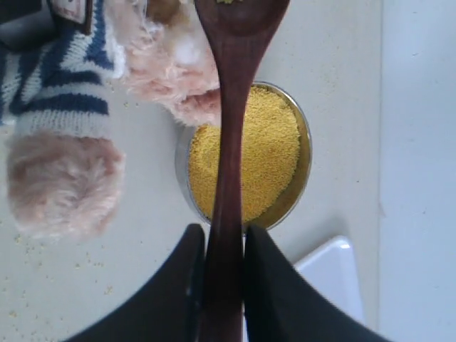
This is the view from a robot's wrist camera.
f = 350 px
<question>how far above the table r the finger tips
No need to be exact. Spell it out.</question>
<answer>twenty-one centimetres</answer>
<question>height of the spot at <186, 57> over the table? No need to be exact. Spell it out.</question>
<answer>eleven centimetres</answer>
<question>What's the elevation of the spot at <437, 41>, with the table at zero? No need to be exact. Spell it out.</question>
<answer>seven centimetres</answer>
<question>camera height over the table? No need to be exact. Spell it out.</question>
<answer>thirty-one centimetres</answer>
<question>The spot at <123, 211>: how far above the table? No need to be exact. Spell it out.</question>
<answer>zero centimetres</answer>
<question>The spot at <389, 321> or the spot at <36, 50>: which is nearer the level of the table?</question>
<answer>the spot at <389, 321></answer>
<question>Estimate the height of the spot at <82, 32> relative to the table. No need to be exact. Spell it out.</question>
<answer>twelve centimetres</answer>
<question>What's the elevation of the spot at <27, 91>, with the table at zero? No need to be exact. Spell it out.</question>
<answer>eleven centimetres</answer>
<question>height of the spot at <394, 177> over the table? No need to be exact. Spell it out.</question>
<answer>two centimetres</answer>
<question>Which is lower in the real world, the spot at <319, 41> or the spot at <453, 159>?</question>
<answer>the spot at <319, 41></answer>
